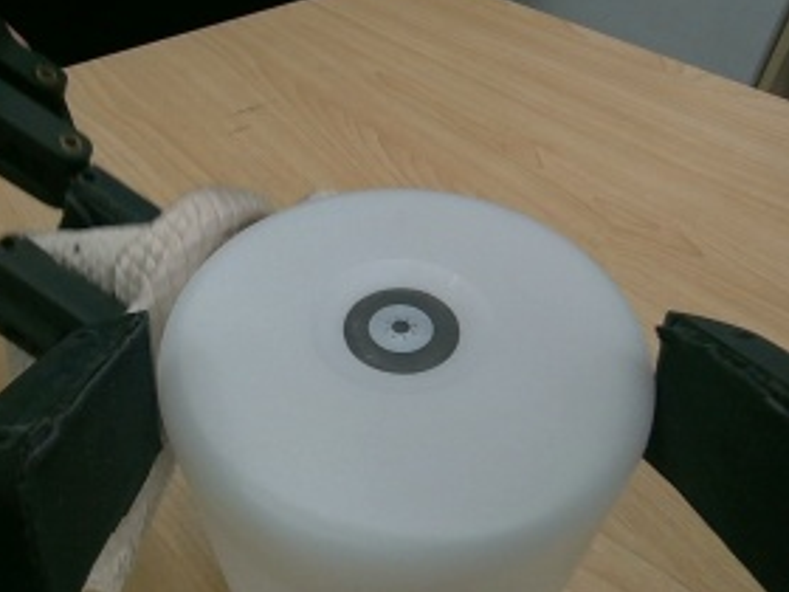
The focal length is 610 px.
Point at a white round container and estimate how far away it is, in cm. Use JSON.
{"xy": [407, 387], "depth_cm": 8.2}
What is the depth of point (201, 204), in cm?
13.0
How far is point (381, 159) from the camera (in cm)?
36.1
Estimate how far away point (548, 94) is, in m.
0.41
